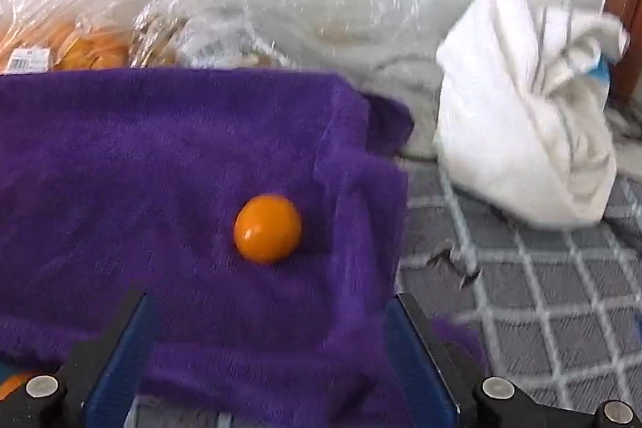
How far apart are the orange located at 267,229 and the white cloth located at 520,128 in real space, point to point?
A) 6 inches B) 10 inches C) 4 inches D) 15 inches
A
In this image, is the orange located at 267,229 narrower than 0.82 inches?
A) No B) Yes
A
